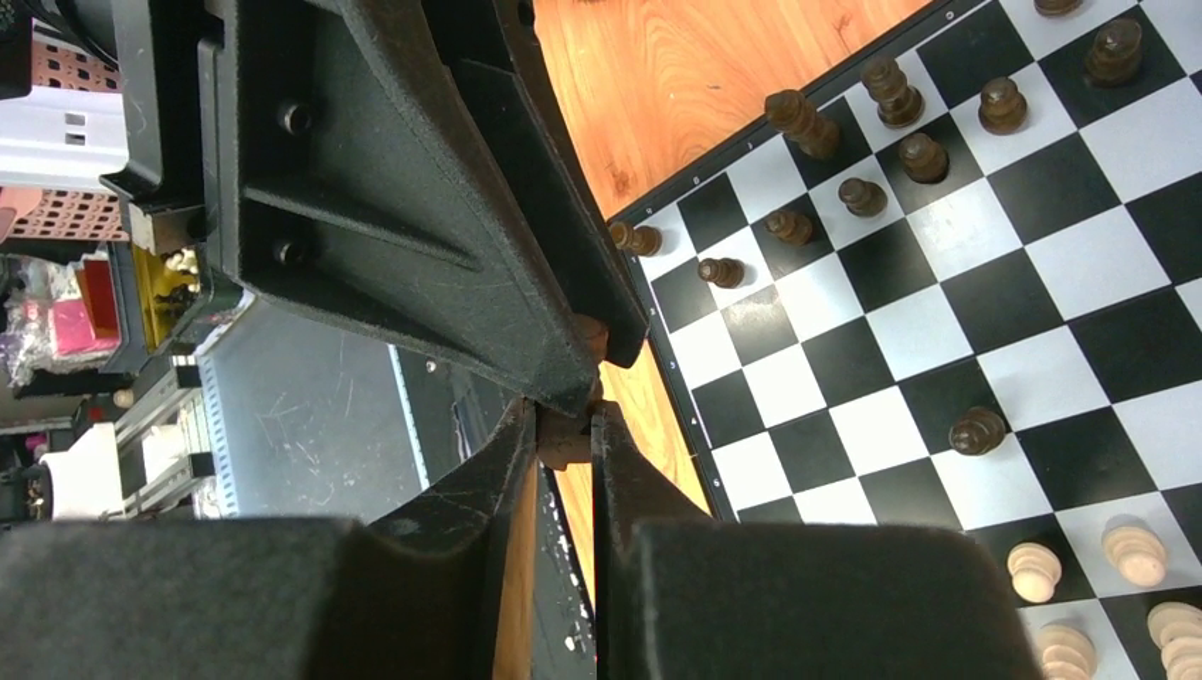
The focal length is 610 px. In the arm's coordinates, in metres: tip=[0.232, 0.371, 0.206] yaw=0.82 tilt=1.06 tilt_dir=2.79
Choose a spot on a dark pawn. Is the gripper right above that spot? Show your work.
Dark pawn: pixel (978, 431)
Where the gripper would land: (791, 396)
Offset right in the image ≈ 0.077 m
Offset up in the image ≈ -0.010 m
Image right, in the arm's axes = (cos(yaw), sin(yaw)) = (cos(0.82), sin(0.82)) = (0.682, 0.731)
Image up, in the arm's axes = (-sin(yaw), cos(yaw)) = (-0.731, 0.682)
Move = offset right × image right + offset up × image up = 0.077 × (0.682, 0.731) + (-0.010) × (-0.731, 0.682) = (0.060, 0.049) m
Target = tip + move = (0.232, 0.371) + (0.060, 0.049) = (0.292, 0.420) m
Length of the move = √(0.060² + 0.049²) = 0.077 m
Lined up (within 0.02 m)? 0.077 ≥ 0.02, so no
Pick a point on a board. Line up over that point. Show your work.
Board: pixel (1004, 298)
Where the gripper would land: (791, 396)
Offset right in the image ≈ 0.086 m
Offset up in the image ≈ 0.040 m
Image right, in the arm's axes = (cos(yaw), sin(yaw)) = (cos(0.82), sin(0.82)) = (0.682, 0.731)
Image up, in the arm's axes = (-sin(yaw), cos(yaw)) = (-0.731, 0.682)
Move = offset right × image right + offset up × image up = 0.086 × (0.682, 0.731) + 0.040 × (-0.731, 0.682) = (0.029, 0.090) m
Target = tip + move = (0.232, 0.371) + (0.029, 0.090) = (0.261, 0.461) m
Length of the move = √(0.029² + 0.090²) = 0.095 m
Lined up before moving (within 0.02 m)? 0.095 ≥ 0.02, so no
